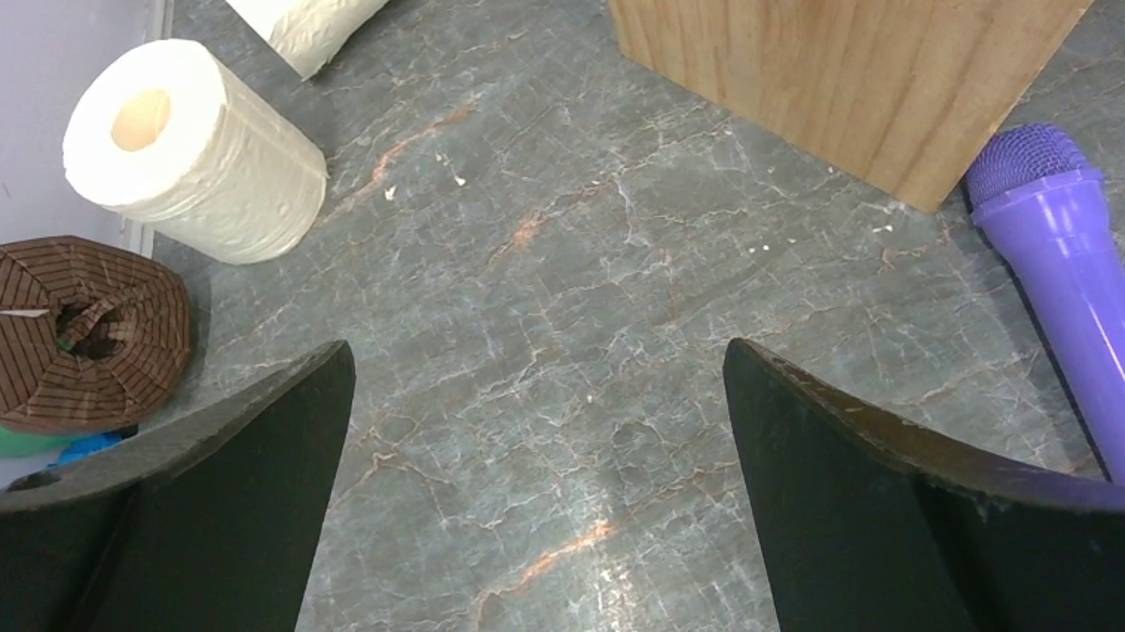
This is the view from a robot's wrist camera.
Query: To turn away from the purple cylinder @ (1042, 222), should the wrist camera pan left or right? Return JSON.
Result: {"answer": "left"}
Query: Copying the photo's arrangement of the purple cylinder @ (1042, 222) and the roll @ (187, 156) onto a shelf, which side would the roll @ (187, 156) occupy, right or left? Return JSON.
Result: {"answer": "left"}
